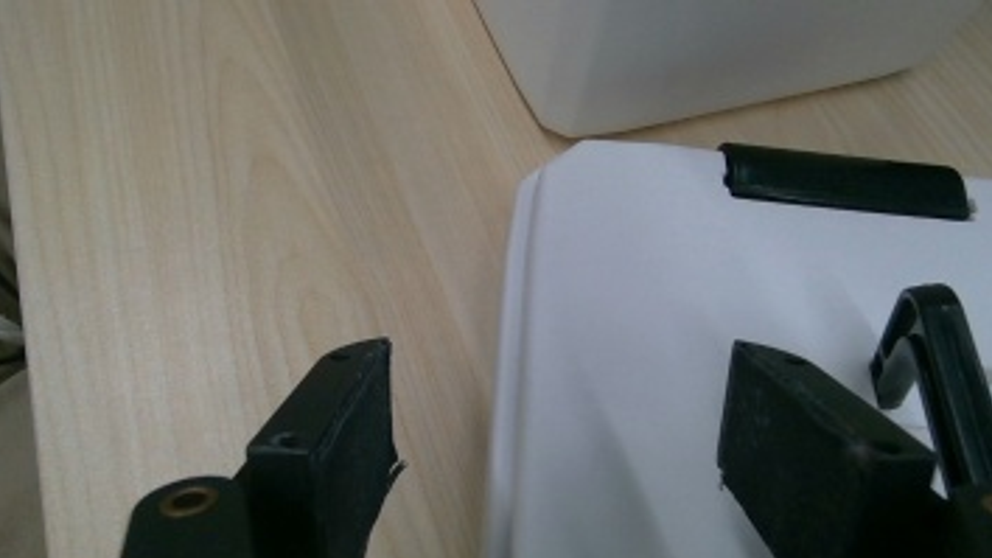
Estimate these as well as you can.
Question: Before I go further, how long is the black latch?
A: 6.6 cm B: 3.8 cm
Answer: A

Question: Estimate the distance between the camera and the black latch.
A: 7.6 cm B: 16.3 cm C: 1.7 cm D: 3.6 cm
Answer: B

Question: Looking at this photo, what's the depth of the black handle?
A: 7.1 cm B: 10.1 cm C: 5.0 cm
Answer: B

